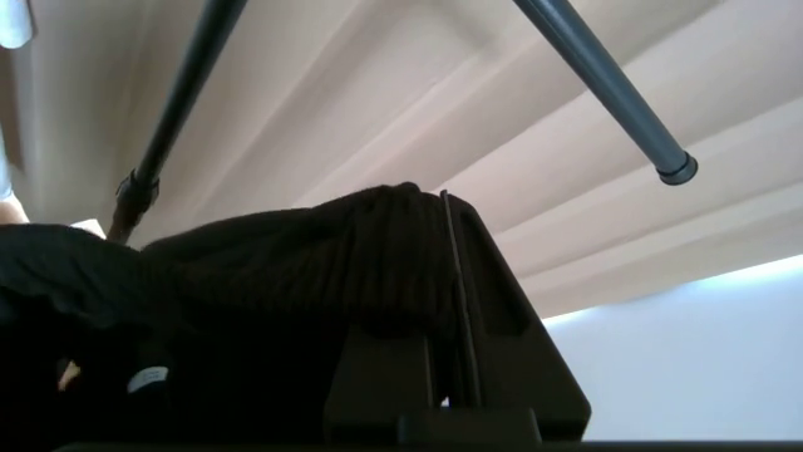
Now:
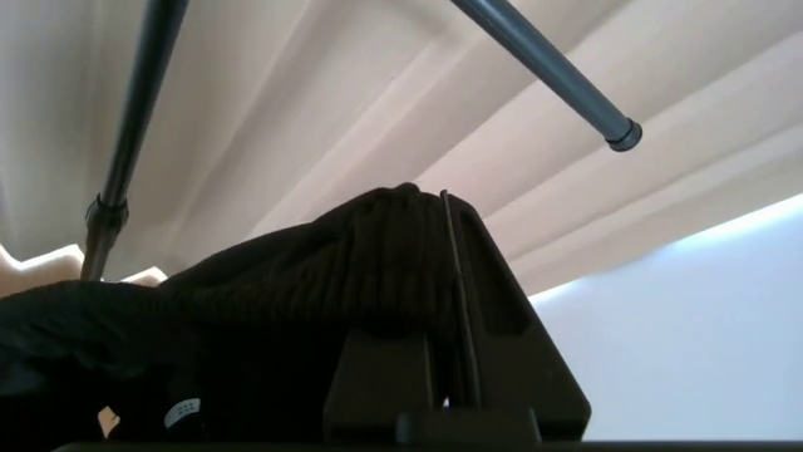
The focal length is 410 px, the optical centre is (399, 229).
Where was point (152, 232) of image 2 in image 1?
[171, 216]
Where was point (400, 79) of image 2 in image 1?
[437, 87]
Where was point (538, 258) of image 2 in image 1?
[551, 279]
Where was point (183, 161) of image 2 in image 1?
[211, 148]
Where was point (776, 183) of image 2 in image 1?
out of view
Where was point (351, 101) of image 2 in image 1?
[385, 103]
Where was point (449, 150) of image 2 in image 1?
[477, 162]
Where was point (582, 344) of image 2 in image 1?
[590, 372]
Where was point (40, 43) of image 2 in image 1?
[90, 19]
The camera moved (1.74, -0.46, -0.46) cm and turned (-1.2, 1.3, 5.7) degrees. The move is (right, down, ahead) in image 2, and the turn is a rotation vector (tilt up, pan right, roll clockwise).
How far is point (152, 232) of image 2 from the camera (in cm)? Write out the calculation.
In image 1: (171, 216)
Lens distortion: small
Without the rotation = (171, 216) rotated by (1.2, -1.3, -5.7) degrees = (158, 231)
Disparity in x = 158 - 152 = 6 px, too small to triangulate
Estimated depth ≈ 93.2 cm
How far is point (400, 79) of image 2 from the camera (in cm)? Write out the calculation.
In image 1: (437, 87)
Lens distortion: small
Without the rotation = (437, 87) rotated by (1.2, -1.3, -5.7) degrees = (413, 75)
Disparity in x = 413 - 400 = 13 px
Pixels from centre = 413 - 399 = 14 px
Depth = (focal length × move right - pixels from centre × move ahead) / disparity = (410 × 1.74 - 14 × (-0.46)) / 13 = (713.4 - (-6.44)) / 13 = 719.84 / 13 = 55.4 cm
